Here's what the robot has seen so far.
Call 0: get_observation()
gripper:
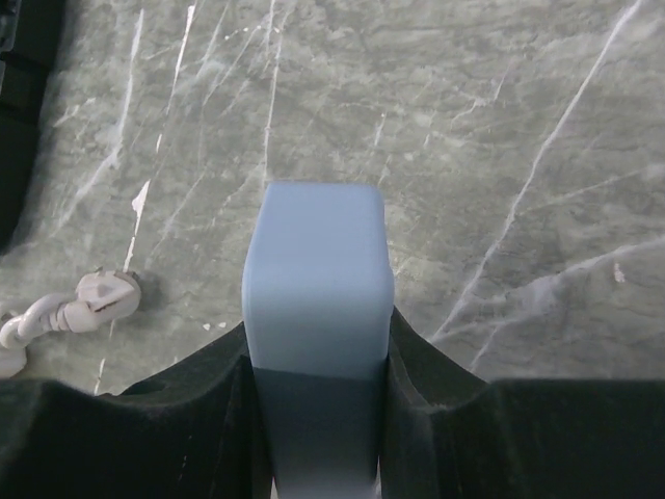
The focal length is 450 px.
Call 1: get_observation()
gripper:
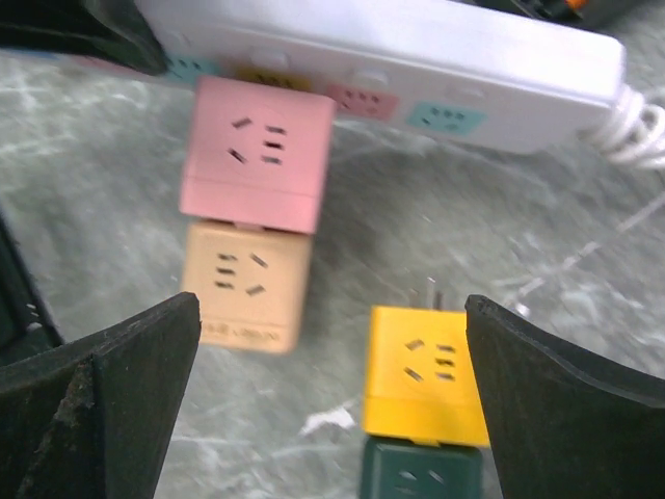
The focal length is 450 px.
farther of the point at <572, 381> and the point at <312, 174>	the point at <312, 174>
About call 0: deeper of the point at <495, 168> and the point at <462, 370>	the point at <495, 168>
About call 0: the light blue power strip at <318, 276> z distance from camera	8 centimeters
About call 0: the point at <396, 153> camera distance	22 centimeters
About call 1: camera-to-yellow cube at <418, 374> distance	21 centimeters
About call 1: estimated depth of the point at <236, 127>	19 centimeters
